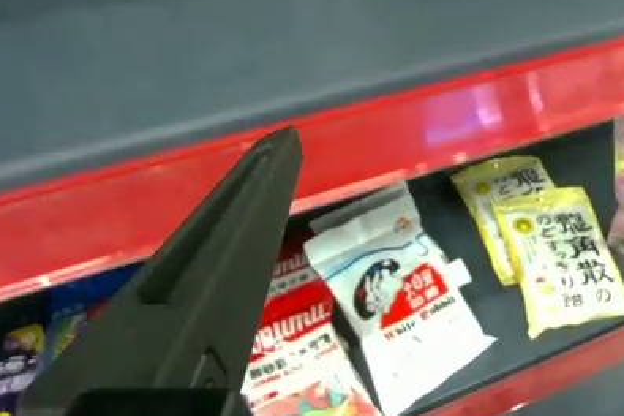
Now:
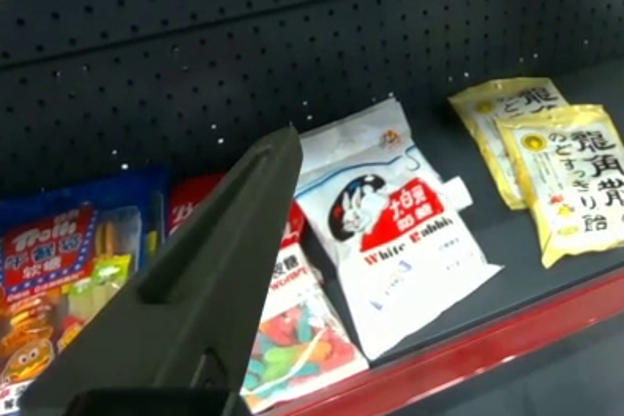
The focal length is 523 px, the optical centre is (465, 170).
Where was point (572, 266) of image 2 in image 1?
[554, 336]
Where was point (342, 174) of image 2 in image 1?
[363, 259]
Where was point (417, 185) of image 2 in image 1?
[426, 270]
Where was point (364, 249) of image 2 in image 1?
[383, 326]
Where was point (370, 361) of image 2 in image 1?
out of view
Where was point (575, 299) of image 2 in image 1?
[555, 365]
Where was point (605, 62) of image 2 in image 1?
[588, 141]
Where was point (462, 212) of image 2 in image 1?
[462, 289]
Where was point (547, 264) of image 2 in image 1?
[532, 336]
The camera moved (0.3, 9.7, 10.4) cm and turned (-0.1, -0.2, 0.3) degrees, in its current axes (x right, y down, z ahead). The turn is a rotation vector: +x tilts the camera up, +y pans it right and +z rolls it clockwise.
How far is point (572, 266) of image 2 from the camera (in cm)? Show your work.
Same point in image 1: (554, 336)
Lens distortion: small
Without the rotation = (554, 336) rotated by (0.1, 0.2, -0.3) degrees = (557, 335)
Disparity in y = 335 - 266 = 69 px
Pixels from centre = 335 - 170 = 165 px
Depth = (focal length * move down - pixels from centre * move ahead) / disparity = (523 * 9.7 - 165 * 10.4) / 69 = (5073.1 - 1716) / 69 = 3357.1 / 69 = 48.7 cm
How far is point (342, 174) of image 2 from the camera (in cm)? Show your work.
Same point in image 1: (363, 259)
Lens distortion: small
Without the rotation = (363, 259) rotated by (0.1, 0.2, -0.3) degrees = (365, 259)
Disparity in y = 259 - 174 = 85 px
Pixels from centre = 259 - 170 = 89 px
Depth = (focal length * move down - pixels from centre * move ahead) / disparity = (523 * 9.7 - 89 * 10.4) / 85 = (5073.1 - 925.6) / 85 = 4147.5 / 85 = 48.8 cm
